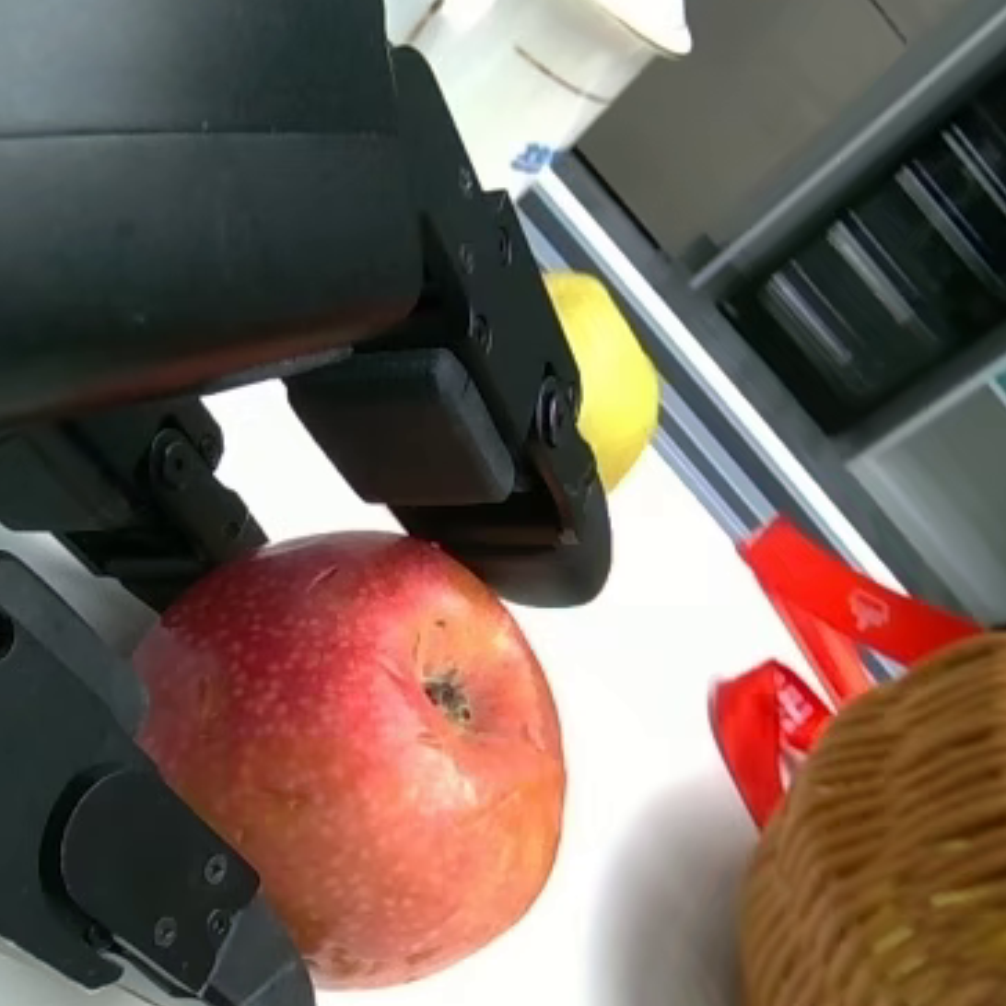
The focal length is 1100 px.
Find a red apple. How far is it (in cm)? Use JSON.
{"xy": [352, 717], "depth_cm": 13.2}
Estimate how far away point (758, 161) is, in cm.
328.0
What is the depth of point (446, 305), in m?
0.123
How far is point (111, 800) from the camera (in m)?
0.097
